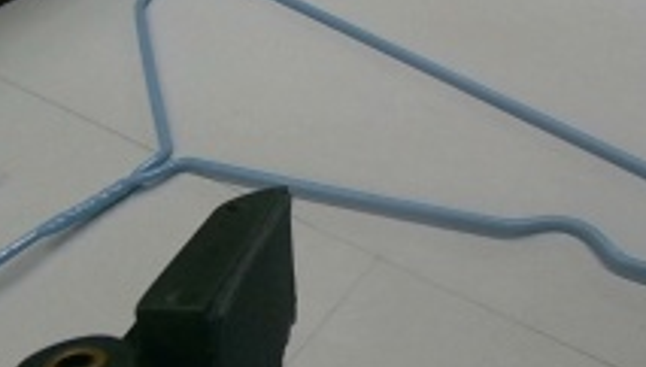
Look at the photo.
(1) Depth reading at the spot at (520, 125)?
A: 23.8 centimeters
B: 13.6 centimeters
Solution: A
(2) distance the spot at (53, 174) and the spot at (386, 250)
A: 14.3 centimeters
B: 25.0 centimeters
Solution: A
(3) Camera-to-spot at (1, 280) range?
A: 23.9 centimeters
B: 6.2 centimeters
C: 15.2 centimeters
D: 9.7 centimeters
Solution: A
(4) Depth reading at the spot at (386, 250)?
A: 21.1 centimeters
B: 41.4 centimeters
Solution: A
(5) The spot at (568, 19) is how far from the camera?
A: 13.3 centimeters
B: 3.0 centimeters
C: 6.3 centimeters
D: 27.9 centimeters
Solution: D
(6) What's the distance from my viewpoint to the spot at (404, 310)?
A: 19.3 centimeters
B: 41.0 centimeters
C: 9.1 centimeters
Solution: A
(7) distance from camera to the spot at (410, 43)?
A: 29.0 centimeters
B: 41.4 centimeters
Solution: A
